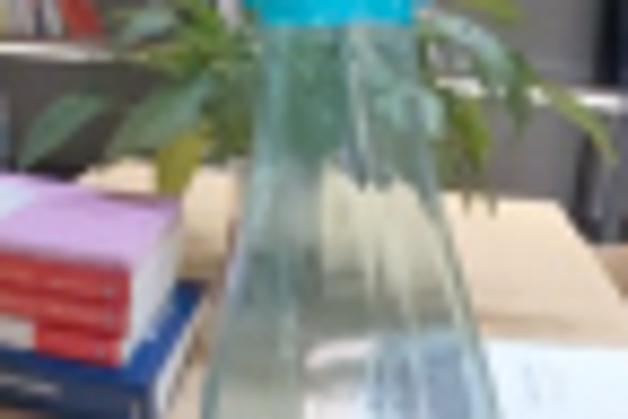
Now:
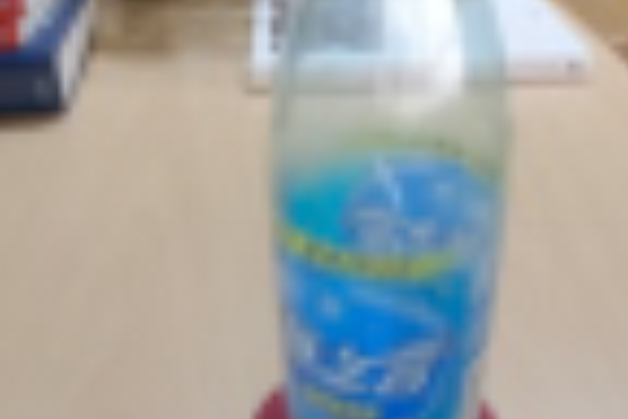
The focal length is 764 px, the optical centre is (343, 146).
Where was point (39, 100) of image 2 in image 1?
out of view
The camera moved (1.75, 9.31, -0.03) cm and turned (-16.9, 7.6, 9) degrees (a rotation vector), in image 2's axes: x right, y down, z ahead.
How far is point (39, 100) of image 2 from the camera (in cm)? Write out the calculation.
Same point in image 1: out of view, so can't triangulate
Depth ≈ 47.3 cm
